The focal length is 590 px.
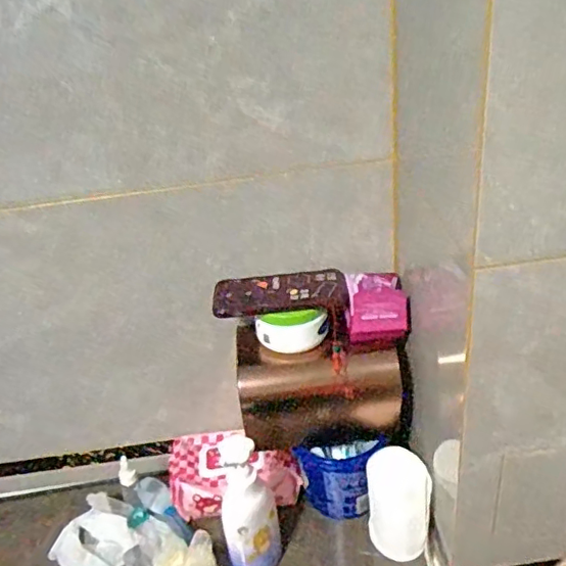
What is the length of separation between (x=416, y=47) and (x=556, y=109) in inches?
10.32

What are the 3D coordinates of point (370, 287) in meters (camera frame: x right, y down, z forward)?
(0.107, 0.006, 0.722)

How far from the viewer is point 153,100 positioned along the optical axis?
2.126 feet

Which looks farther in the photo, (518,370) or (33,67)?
(33,67)

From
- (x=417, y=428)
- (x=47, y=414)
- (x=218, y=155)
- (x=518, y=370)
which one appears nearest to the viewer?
(x=518, y=370)

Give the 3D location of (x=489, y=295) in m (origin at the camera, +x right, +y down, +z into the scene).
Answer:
(0.169, 0.010, 0.481)

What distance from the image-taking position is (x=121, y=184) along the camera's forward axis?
27.74 inches

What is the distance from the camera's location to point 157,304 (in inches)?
31.04

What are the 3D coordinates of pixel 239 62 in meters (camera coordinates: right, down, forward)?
(-0.047, -0.238, 0.635)

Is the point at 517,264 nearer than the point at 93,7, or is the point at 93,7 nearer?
the point at 517,264

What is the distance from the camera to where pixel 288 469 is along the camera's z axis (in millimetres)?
823

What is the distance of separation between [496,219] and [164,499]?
662mm

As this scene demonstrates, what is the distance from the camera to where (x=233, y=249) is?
74.3cm

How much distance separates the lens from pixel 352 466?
0.781 m

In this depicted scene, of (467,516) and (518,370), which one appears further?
(467,516)

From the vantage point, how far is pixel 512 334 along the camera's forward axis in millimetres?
501

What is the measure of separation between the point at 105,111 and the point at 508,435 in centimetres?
54.3

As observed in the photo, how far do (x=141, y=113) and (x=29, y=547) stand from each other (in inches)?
28.17

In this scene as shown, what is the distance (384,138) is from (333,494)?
472 millimetres

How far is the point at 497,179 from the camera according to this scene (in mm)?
434

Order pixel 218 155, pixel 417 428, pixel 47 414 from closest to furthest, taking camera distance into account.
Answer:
pixel 218 155 < pixel 417 428 < pixel 47 414

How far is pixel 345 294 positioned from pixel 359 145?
0.178 m

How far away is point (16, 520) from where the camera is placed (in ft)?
3.106
